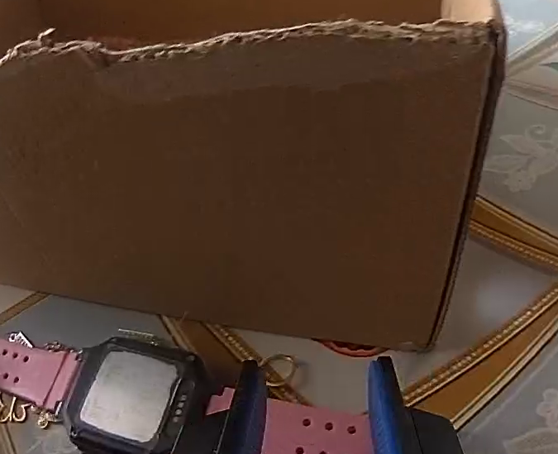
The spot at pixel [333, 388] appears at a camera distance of 5.6 in.
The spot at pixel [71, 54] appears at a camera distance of 3.5 in.
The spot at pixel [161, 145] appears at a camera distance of 4.1 in.
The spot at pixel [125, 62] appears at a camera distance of 3.5 in.
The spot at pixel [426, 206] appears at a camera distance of 4.0 in.
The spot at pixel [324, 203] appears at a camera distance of 4.3 in.
